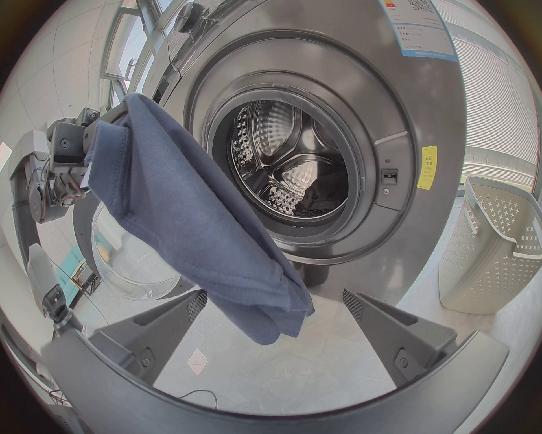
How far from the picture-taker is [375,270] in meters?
0.26

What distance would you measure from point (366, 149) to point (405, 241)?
6.33 inches

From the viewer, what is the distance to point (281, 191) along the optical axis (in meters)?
0.59

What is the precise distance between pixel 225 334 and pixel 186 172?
2.143ft

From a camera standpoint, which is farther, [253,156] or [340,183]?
[253,156]

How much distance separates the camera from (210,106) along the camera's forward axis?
21.1 cm

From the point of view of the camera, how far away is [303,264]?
15.19 inches

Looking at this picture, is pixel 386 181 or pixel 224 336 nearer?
pixel 386 181

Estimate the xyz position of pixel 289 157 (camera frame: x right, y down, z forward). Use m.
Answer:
(0.066, -0.219, 0.519)

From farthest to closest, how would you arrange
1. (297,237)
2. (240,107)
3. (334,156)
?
(334,156), (297,237), (240,107)

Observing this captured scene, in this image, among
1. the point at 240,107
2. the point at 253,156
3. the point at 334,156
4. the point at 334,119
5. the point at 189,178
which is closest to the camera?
the point at 189,178

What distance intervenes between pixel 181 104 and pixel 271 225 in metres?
0.35

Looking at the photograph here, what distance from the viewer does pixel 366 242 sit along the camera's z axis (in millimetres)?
233

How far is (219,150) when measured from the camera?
297 millimetres

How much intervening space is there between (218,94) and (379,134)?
243 mm

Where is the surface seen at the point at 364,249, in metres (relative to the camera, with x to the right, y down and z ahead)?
(0.174, 0.061, 0.244)

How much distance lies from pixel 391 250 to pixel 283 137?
0.46m

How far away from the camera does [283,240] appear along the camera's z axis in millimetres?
359

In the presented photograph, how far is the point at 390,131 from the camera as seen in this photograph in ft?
0.39

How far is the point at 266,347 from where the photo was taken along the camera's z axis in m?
0.40

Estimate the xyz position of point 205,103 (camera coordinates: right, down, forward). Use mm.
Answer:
(-117, -202, 209)

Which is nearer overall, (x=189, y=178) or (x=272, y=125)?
(x=189, y=178)

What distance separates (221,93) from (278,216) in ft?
1.03
